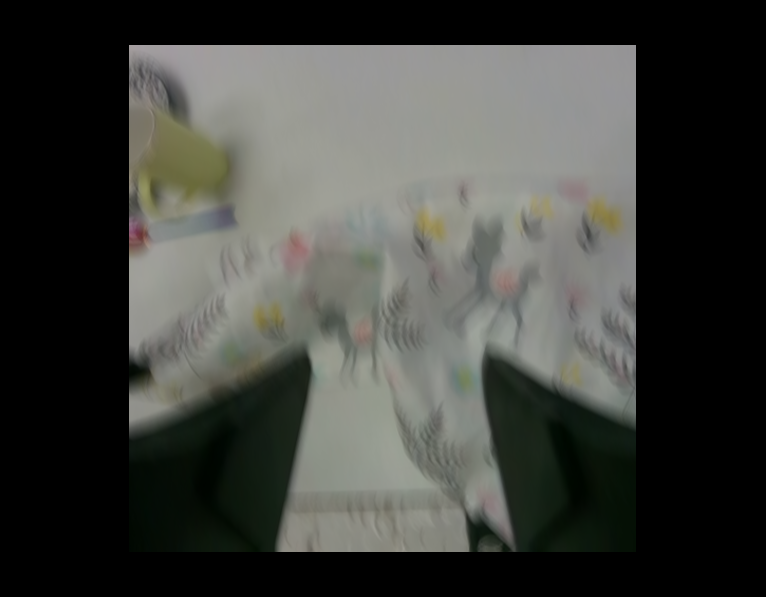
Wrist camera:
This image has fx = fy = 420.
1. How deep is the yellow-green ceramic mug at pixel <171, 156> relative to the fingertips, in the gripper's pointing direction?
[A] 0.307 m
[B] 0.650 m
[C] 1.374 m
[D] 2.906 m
[A] 0.307 m
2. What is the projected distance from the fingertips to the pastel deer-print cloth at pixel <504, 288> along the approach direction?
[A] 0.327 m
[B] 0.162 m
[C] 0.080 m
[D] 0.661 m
[B] 0.162 m
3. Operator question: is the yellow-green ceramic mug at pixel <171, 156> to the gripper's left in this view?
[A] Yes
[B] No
[A] Yes
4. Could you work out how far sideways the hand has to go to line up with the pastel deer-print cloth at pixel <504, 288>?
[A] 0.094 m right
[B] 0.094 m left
[A] 0.094 m right
